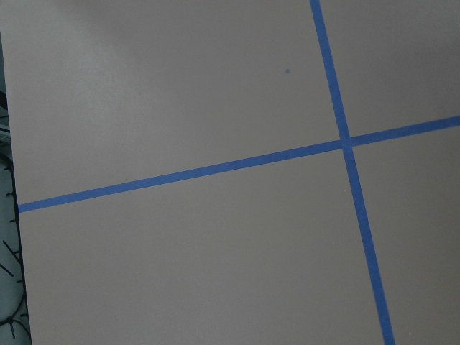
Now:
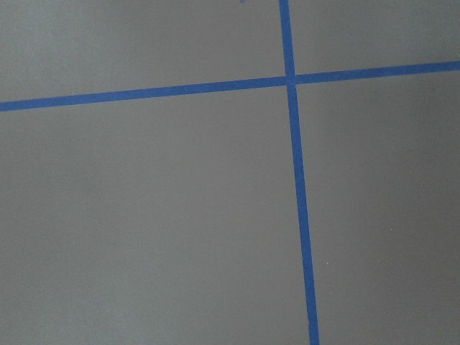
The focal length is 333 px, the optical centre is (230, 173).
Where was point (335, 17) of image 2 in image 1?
[385, 74]
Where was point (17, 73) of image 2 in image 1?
[90, 165]
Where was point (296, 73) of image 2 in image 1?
[351, 135]
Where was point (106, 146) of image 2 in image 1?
[173, 225]
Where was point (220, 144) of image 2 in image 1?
[281, 214]
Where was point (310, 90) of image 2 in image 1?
[368, 151]
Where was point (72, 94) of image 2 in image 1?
[139, 179]
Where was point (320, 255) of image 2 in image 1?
[402, 324]
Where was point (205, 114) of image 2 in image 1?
[263, 186]
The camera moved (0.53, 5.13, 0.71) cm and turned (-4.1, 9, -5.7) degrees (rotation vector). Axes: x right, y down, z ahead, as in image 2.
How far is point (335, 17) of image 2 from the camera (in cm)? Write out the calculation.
Same point in image 1: (385, 74)
Lens distortion: small
Without the rotation = (385, 74) rotated by (4.1, -9, 5.7) degrees = (338, 67)
Disparity in y = 67 - 17 = 50 px
Pixels from centre = 67 - 173 = -106 px
Depth = (focal length · move down - pixels from centre · move ahead) / disparity = (333 · 5.13 - (-106) · 0.71) / 50 = (1708.29 - (-75.26)) / 50 = 1783.55 / 50 = 35.7 cm
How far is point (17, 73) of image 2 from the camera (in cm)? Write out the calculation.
Same point in image 1: (90, 165)
Lens distortion: small
Without the rotation = (90, 165) rotated by (4.1, -9, 5.7) degrees = (25, 121)
Disparity in y = 121 - 73 = 48 px
Pixels from centre = 121 - 173 = -52 px
Depth = (focal length · move down - pixels from centre · move ahead) / disparity = (333 · 5.13 - (-52) · 0.71) / 48 = (1708.29 - (-36.92)) / 48 = 1745.21 / 48 = 36.4 cm
